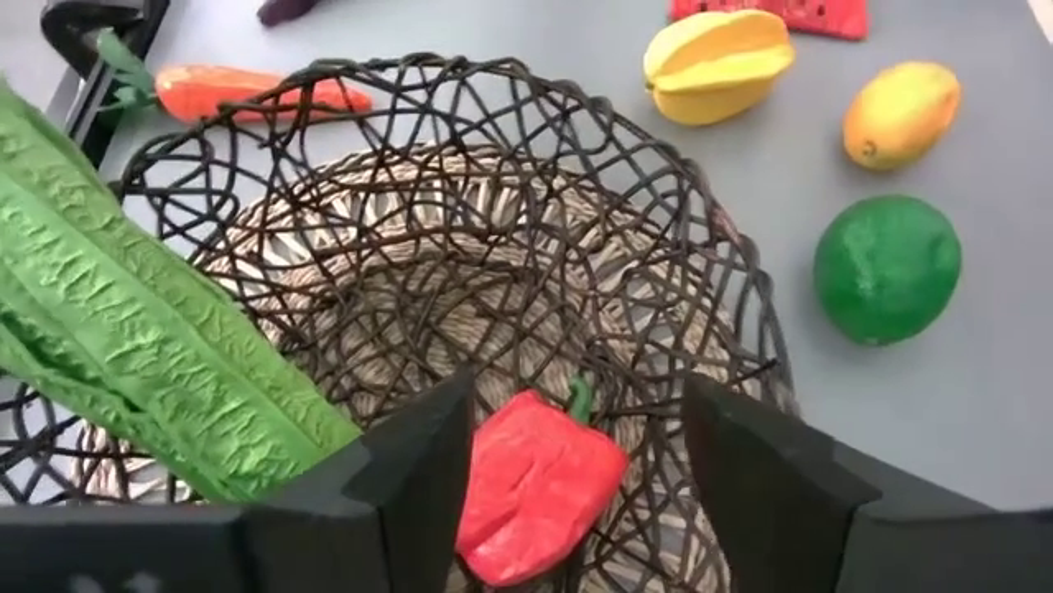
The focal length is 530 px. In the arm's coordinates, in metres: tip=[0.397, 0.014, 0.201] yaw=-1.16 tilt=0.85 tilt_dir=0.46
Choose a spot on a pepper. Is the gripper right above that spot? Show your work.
Pepper: pixel (535, 485)
Spot straight below the gripper: (574, 494)
Gap right in the image ≈ -0.016 m
Gap up in the image ≈ 0.004 m
Image right, in the arm's axes = (cos(yaw), sin(yaw)) = (cos(-1.16), sin(-1.16)) = (0.399, -0.917)
Image up, in the arm's axes = (-sin(yaw), cos(yaw)) = (0.917, 0.399)
Move = gap right × image right + gap up × image up = -0.016 × (0.399, -0.917) + 0.004 × (0.917, 0.399) = (-0.003, 0.016) m
New position = tip + move = (0.397, 0.014) + (-0.003, 0.016) = (0.394, 0.030) m
Distance to move = √((-0.003)² + 0.016²) = 0.016 m
Lined up (within 0.02 m)? 0.016 < 0.02, so yes
